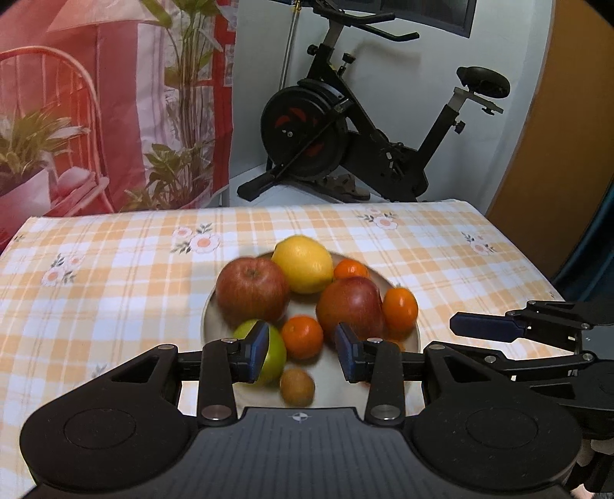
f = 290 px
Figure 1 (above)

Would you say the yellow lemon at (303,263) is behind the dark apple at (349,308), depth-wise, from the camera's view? Yes.
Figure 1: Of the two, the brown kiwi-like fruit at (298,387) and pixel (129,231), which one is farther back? pixel (129,231)
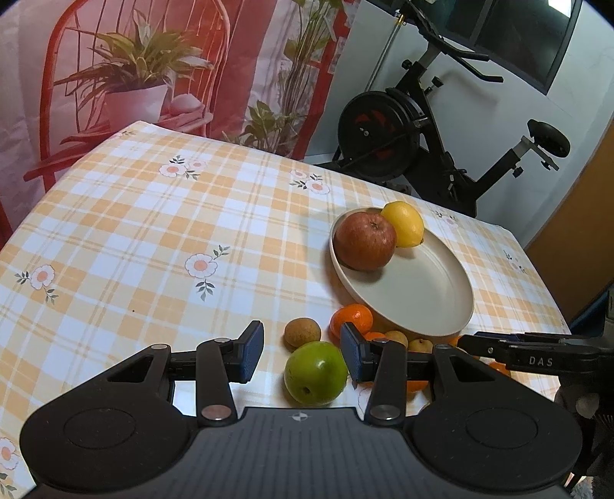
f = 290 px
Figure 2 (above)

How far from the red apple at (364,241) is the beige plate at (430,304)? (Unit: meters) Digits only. 0.118
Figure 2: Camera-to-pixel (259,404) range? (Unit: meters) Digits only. 0.191
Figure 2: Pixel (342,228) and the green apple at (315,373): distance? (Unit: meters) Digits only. 0.159
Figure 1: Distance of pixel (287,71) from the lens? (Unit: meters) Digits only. 1.346
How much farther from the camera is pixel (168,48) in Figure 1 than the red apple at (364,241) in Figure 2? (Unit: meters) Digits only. 0.219
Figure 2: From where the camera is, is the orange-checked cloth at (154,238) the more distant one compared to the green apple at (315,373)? Yes.
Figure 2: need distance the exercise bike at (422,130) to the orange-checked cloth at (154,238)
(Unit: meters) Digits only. 1.271
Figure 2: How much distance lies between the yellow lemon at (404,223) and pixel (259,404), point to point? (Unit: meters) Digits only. 0.262
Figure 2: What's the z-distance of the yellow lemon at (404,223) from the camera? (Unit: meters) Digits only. 0.336
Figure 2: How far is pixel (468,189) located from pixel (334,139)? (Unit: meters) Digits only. 0.852
